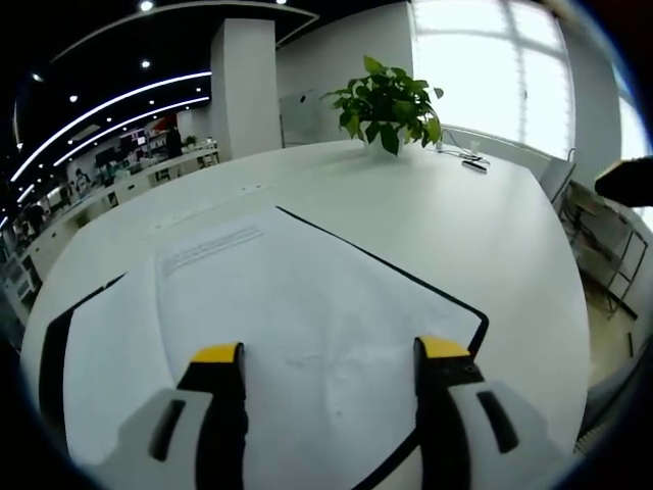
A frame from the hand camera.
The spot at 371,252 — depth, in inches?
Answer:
approximately 8.6 inches
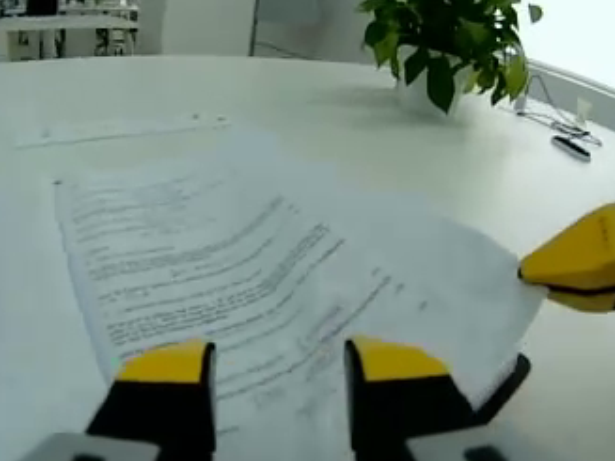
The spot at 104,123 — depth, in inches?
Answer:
approximately 16.7 inches
